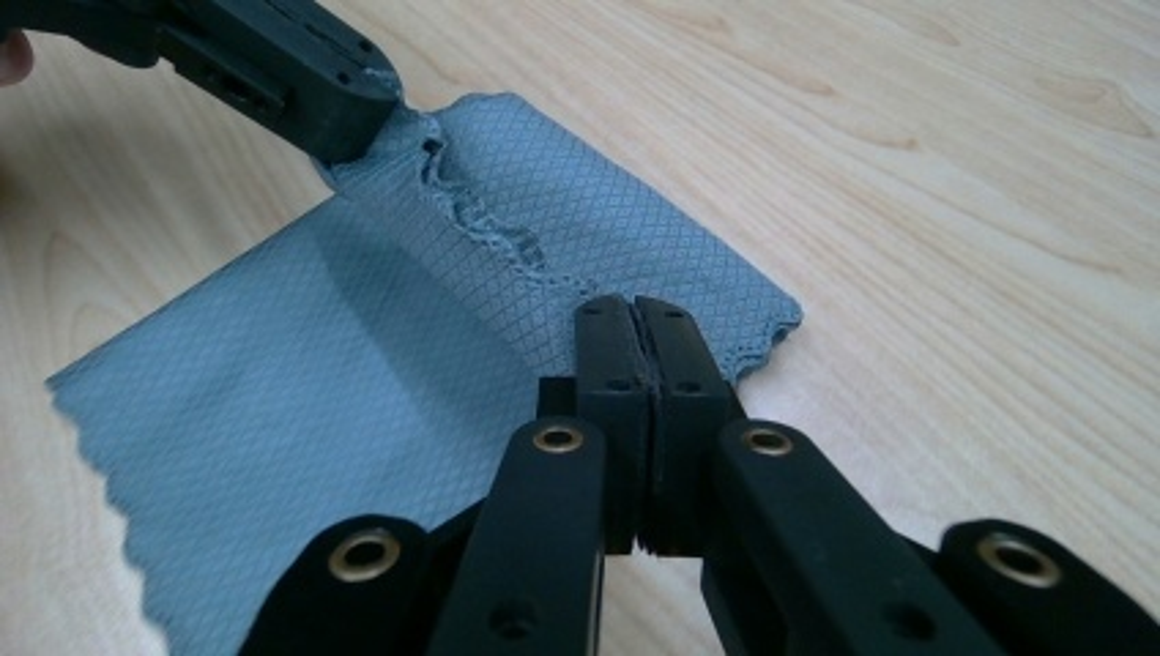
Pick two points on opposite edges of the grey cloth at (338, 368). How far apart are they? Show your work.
Physical size: about 14.4 cm
Edge pixels: (109, 494), (659, 194)
Size in pixels = sqrt((659 - 109)^2 + (494 - 194)^2) = 626 px
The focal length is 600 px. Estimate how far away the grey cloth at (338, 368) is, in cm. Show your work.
Depth = focal length * physical size / size in pixels = 600 * 14.4 / 626 = 13.8 cm
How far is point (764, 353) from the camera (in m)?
0.141
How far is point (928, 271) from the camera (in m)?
0.163
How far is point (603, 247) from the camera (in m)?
0.133
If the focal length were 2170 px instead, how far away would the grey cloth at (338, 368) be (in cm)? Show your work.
Depth = focal length * physical size / size in pixels = 2170 * 14.4 / 626 = 49.9 cm
